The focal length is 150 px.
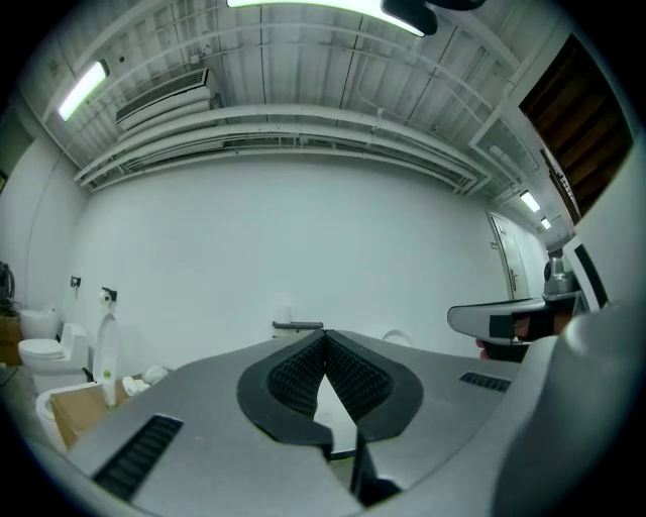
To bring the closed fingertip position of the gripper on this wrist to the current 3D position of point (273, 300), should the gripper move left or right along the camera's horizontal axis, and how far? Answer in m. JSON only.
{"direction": "left", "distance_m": 0.351}

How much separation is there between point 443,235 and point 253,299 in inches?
75.18

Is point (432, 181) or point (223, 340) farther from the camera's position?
point (432, 181)

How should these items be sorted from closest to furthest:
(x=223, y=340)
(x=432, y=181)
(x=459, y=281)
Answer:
1. (x=223, y=340)
2. (x=459, y=281)
3. (x=432, y=181)

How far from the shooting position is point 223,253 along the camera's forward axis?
103.4 centimetres

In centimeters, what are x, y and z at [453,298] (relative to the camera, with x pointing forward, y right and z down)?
(117.7, 124.8, 39.7)

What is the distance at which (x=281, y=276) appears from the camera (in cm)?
104.3

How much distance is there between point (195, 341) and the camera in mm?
804

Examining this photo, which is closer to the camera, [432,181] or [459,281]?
[459,281]

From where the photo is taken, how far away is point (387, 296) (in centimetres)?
110.0

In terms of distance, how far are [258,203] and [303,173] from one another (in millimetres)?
543

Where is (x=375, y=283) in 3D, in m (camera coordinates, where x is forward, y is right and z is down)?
(1.123, 0.400, 0.200)

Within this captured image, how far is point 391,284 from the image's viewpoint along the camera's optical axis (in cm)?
113.8

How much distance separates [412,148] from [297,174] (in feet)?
4.051

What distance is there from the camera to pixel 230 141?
4.254 feet

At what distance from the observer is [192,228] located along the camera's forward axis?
105.9 cm

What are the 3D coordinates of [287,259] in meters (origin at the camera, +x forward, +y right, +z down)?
(1.090, -0.266, 0.013)

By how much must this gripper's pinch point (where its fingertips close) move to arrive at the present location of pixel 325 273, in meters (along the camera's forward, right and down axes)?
(0.984, 0.005, 0.062)

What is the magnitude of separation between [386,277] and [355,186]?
92.5 cm

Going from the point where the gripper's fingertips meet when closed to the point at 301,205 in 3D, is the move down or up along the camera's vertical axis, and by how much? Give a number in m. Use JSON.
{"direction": "up", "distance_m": 0.497}

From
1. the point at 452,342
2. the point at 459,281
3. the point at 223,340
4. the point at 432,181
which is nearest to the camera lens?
the point at 223,340

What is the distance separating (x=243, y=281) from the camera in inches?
39.20

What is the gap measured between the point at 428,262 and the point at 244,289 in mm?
1563

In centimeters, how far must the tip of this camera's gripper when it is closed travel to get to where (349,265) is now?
104.7

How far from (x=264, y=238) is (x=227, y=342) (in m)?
0.791

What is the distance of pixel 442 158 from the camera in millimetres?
1322

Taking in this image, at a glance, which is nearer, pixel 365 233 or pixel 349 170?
pixel 365 233
